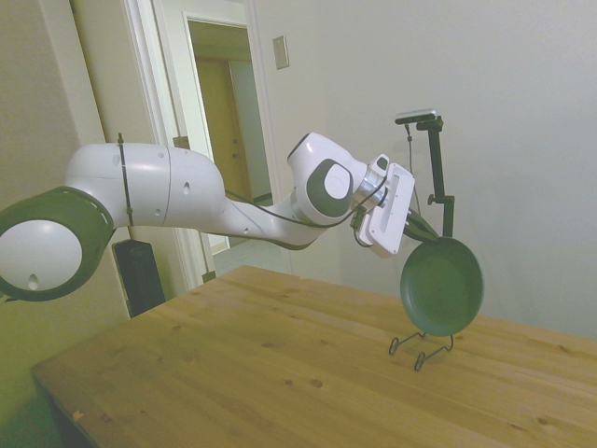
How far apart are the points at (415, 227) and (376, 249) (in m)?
0.108
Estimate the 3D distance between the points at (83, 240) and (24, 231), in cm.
4.9
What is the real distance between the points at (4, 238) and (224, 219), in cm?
27.4
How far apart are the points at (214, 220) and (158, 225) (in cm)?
7.6
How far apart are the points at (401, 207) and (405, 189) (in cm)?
4.7
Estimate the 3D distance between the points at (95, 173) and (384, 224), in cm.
47.5
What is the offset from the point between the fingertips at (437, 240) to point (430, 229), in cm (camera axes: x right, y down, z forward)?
-1.8, -2.3, -1.3
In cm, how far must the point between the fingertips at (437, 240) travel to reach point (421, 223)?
5.6
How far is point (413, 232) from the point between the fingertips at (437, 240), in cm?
6.3
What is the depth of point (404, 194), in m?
0.725
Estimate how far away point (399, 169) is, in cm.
74.0
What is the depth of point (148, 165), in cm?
44.5
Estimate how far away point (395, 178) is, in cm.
73.3
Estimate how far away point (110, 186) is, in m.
0.425
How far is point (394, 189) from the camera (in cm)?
72.2
